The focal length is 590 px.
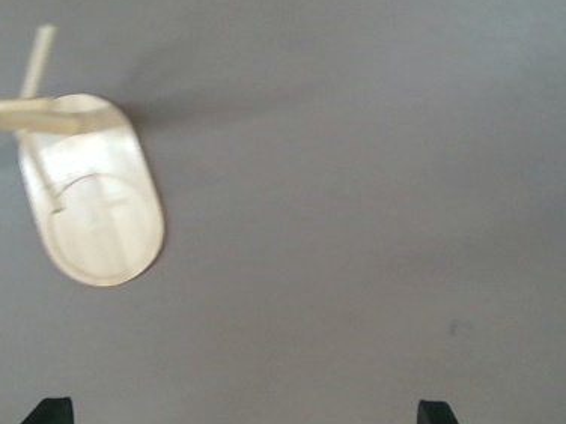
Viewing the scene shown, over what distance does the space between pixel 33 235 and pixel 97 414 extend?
0.735ft

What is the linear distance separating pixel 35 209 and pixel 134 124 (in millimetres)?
149

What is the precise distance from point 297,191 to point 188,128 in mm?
142

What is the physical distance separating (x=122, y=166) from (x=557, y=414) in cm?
59.1

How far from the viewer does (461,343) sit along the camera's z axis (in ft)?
2.25

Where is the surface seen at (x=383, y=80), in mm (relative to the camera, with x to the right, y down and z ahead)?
(113, -148, 659)

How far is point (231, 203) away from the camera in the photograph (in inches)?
26.28

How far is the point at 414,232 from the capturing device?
2.210ft

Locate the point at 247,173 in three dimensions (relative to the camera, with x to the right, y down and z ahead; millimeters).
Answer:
(-40, -44, 665)

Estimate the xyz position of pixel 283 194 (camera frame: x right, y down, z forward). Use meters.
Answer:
(0.001, -0.020, 0.667)

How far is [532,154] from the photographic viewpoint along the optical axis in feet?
2.19

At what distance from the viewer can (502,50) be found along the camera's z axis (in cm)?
65.8

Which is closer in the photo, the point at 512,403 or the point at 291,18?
the point at 291,18

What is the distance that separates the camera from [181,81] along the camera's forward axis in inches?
25.80

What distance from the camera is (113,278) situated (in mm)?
664

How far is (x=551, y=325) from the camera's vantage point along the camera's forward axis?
0.69 meters

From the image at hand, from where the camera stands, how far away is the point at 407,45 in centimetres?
65.6

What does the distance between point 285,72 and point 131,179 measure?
21.0 cm

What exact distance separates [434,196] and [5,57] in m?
0.51
